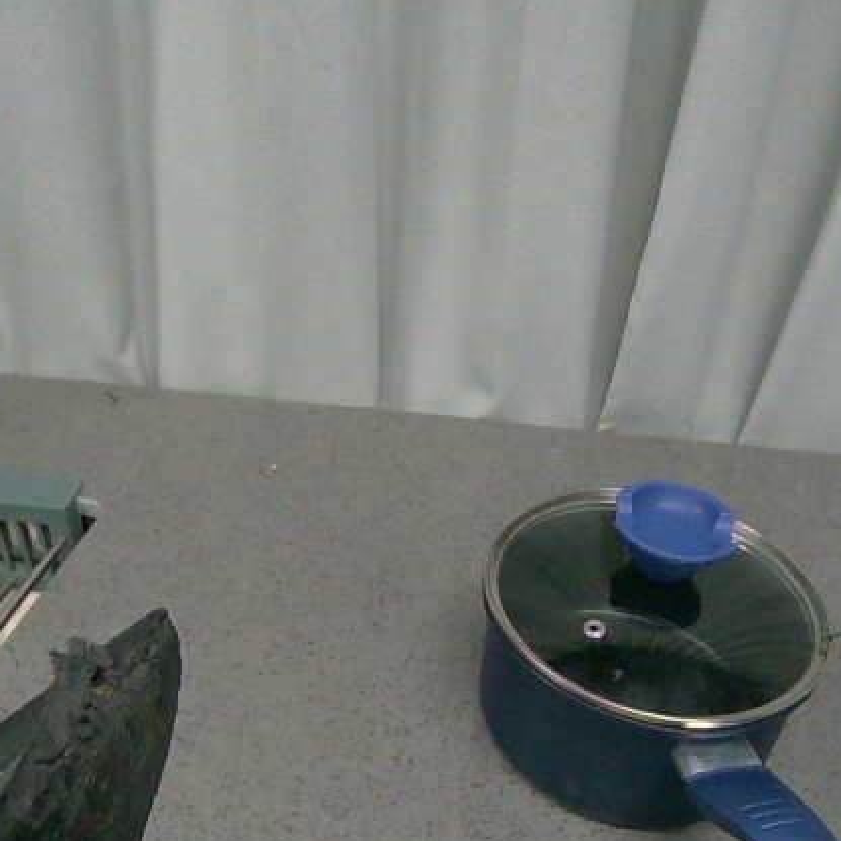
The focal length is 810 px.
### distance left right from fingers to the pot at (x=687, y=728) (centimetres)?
right 9.6

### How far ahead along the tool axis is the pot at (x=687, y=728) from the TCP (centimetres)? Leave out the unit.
16.5

